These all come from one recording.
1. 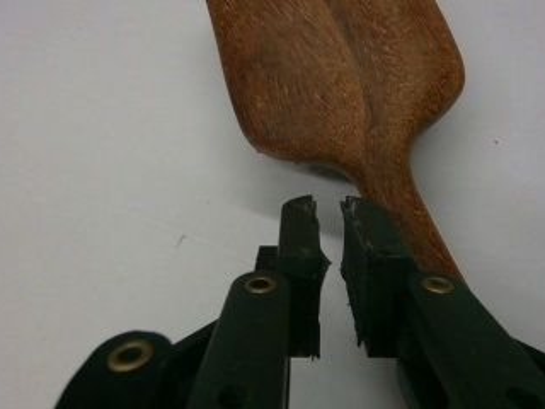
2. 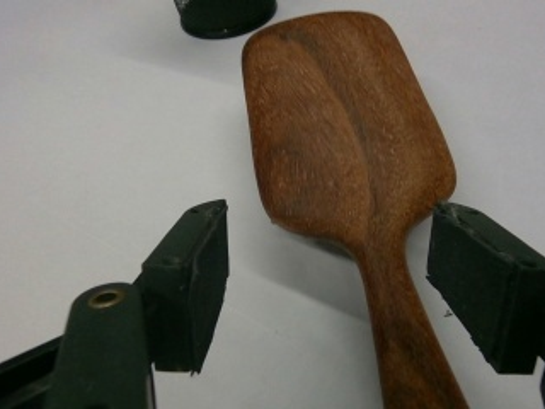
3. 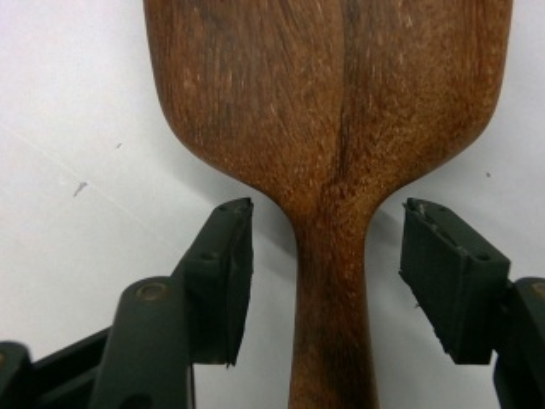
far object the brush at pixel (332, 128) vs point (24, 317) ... point (24, 317)
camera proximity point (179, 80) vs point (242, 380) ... point (179, 80)
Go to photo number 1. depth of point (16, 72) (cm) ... 22.7
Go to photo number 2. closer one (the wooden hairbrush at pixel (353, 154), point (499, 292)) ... point (499, 292)
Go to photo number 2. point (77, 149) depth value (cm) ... 24.0
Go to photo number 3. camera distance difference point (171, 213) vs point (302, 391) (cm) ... 4.0
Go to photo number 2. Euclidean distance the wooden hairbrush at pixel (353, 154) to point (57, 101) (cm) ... 23.5
